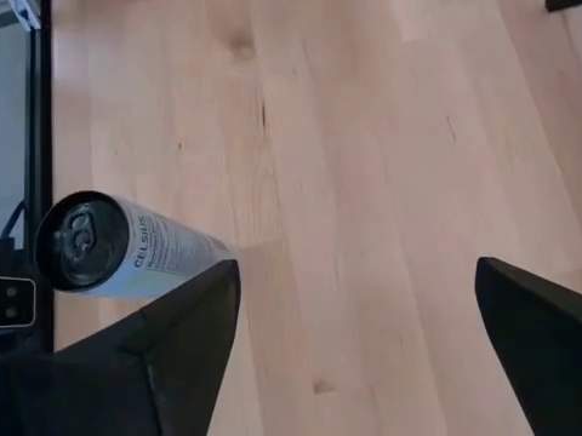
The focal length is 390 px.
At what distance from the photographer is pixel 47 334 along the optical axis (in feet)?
1.244

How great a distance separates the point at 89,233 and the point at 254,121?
8.25 inches

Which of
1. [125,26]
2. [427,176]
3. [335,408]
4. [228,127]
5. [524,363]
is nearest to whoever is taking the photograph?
[524,363]

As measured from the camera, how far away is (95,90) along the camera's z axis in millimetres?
437

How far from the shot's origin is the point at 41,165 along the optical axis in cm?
42.5

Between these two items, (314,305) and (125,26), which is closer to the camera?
(314,305)

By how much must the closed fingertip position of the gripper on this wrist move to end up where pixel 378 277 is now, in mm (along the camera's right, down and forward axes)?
(55, 31, 215)

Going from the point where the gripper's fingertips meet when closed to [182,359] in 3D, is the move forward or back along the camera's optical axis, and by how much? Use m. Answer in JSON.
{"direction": "back", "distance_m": 0.036}

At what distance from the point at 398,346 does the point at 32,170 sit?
401 millimetres

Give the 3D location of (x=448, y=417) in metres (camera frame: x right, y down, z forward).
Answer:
(0.119, 0.151, 0.288)

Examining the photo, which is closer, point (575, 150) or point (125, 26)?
point (575, 150)

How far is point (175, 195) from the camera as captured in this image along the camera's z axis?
0.384m

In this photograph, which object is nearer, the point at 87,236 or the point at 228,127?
the point at 87,236

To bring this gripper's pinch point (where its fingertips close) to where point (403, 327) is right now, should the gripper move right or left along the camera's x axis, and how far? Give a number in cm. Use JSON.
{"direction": "right", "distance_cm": 7.2}

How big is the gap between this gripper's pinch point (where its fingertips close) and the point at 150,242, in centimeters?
15.0

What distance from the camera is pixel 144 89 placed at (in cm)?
42.2

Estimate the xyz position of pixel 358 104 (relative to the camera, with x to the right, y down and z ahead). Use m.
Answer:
(0.063, -0.105, 0.364)

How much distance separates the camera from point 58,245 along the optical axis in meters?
0.216

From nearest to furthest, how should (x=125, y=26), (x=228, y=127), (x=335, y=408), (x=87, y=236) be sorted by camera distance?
1. (x=87, y=236)
2. (x=335, y=408)
3. (x=228, y=127)
4. (x=125, y=26)

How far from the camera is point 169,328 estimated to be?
6.9cm

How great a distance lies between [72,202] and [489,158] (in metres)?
0.309

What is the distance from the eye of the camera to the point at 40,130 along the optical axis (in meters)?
0.436

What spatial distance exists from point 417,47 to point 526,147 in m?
0.136

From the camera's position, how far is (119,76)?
434 mm

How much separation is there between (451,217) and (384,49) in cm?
17.5

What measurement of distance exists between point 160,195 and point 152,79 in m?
0.130

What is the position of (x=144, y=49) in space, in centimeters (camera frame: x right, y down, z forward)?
(-15.6, -18.2, 43.5)
